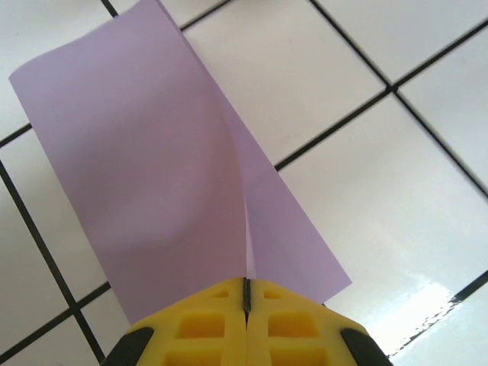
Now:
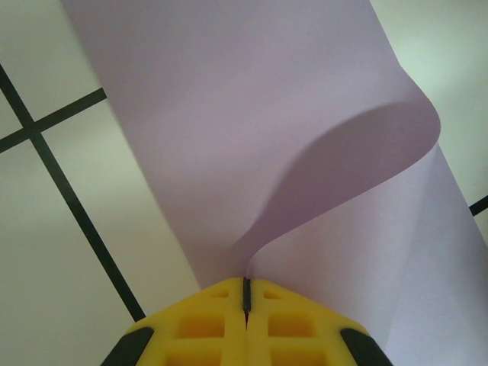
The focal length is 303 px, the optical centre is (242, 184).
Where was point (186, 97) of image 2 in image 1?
[79, 120]
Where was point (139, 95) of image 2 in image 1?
[52, 123]
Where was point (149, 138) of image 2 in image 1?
[57, 147]
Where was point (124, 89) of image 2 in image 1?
[44, 121]
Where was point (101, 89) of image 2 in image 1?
[31, 122]
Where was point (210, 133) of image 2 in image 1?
[93, 140]
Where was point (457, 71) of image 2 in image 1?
[256, 79]
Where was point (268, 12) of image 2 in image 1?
[128, 64]
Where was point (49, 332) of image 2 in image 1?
out of view
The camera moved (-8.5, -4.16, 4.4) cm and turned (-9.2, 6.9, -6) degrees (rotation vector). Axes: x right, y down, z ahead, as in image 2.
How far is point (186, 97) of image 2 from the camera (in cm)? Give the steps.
Same point in image 1: (79, 120)
Lens distortion: small
Without the rotation = (79, 120) rotated by (9.2, -6.9, 6) degrees = (29, 38)
Parallax in x = 29 - 186 = -157 px
Pixels from centre = 29 - 242 = -213 px
Depth = (focal length * move right - pixels from centre * move ahead) / parallax = (303 * (-8.5) - (-213) * 4.4) / (-157) = (-2575.5 - (-937.2)) / (-157) = -1638.3 / (-157) = 10.4 cm
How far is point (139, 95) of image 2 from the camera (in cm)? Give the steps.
Same point in image 1: (52, 123)
Lens distortion: small
Without the rotation = (52, 123) rotated by (9.2, -6.9, 6) degrees = (-5, 37)
Parallax in x = -5 - 139 = -144 px
Pixels from centre = -5 - 242 = -247 px
Depth = (focal length * move right - pixels from centre * move ahead) / parallax = (303 * (-8.5) - (-247) * 4.4) / (-144) = (-2575.5 - (-1086.8)) / (-144) = -1488.7 / (-144) = 10.3 cm
